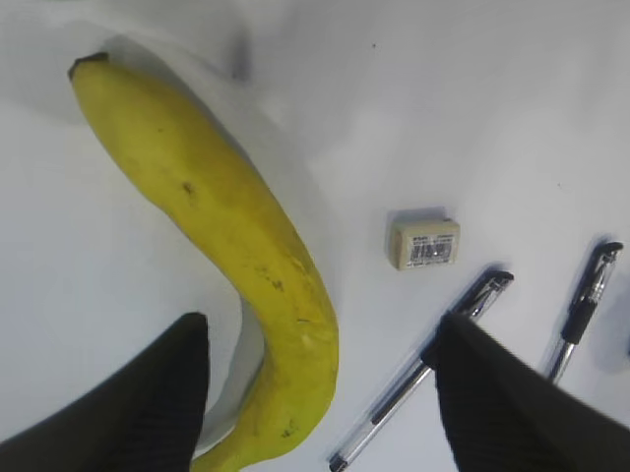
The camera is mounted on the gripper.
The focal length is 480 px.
<question>how far away is the point at (497, 74) from the camera in this shot
Report lengths in mm. Just the number.</question>
<answer>218</answer>
<question>Now find how far the point at (272, 337) is from the point at (608, 194). Report lengths in mm. Just the number.</question>
<answer>206</answer>
<question>depth check: the point at (272, 337) beyond the point at (608, 194)? Reply YES or NO.</question>
<answer>NO</answer>
<question>Compare the point at (235, 141) with the point at (579, 368): which one is closer to the camera?</question>
<answer>point at (235, 141)</answer>
<question>How far is the point at (209, 161) from me, looking through this camera in mm? Just the number.</question>
<answer>157</answer>
